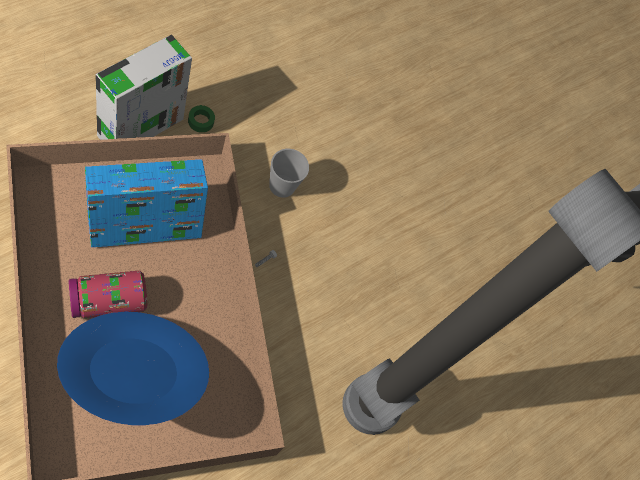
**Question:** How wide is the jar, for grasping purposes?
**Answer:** Approximately 0.2 ft.

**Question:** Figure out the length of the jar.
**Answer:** Approximately 0.4 ft.

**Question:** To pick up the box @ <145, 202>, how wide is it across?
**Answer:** Approximately 0.7 ft.

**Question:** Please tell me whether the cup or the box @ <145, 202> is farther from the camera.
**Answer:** The cup.

